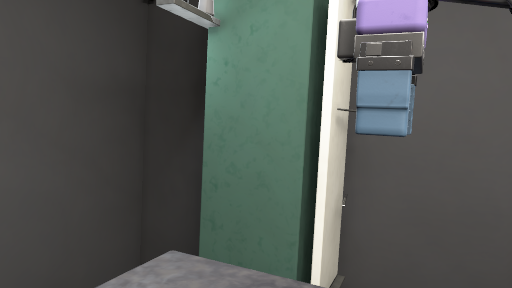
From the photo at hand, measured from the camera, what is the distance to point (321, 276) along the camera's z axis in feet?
5.016

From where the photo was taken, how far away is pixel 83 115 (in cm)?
200.9

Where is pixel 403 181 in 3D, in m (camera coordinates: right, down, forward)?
(0.725, 0.184, 1.784)

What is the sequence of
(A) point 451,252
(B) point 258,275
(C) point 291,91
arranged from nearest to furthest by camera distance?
(B) point 258,275 → (C) point 291,91 → (A) point 451,252

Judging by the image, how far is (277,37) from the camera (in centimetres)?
160.3

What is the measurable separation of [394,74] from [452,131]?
5.328 feet

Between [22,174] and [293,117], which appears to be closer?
[293,117]

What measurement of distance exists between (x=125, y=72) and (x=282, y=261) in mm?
1488

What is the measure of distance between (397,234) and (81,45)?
192.5cm

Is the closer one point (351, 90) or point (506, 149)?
point (506, 149)

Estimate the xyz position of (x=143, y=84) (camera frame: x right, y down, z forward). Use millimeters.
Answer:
(-748, -396, 2416)

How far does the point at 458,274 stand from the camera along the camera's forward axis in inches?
66.94

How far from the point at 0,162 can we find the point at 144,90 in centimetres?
99.6

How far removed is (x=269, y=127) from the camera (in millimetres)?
1637

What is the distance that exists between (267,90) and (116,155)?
1147mm

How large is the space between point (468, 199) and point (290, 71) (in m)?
1.009

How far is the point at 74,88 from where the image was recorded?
76.57 inches

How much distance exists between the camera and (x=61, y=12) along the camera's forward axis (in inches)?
72.56

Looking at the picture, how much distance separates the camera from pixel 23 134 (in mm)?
1716

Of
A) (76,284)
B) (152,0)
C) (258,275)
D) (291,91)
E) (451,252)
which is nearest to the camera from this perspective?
(258,275)

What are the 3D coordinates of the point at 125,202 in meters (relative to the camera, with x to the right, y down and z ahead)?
(-0.845, 0.379, 2.350)

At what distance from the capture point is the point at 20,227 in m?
1.737
